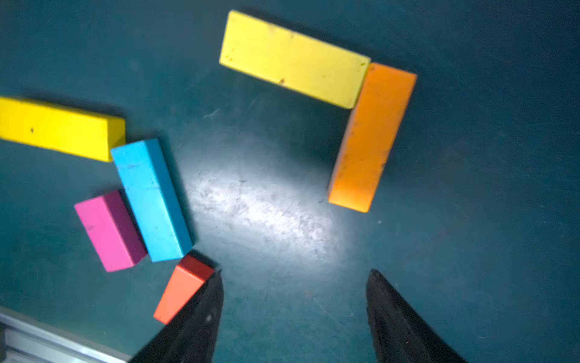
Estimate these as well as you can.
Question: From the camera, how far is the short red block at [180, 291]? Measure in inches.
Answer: It's about 6.8 in away.

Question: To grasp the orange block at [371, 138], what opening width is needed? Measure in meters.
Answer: Probably around 0.031 m.

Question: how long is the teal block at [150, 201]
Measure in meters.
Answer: Looks like 0.089 m.

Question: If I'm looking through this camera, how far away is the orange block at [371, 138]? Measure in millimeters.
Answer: The orange block at [371, 138] sits about 132 mm away.

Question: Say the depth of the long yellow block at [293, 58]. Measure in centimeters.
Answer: About 12.6 cm.

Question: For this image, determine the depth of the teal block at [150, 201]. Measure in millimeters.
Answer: The teal block at [150, 201] sits about 155 mm away.

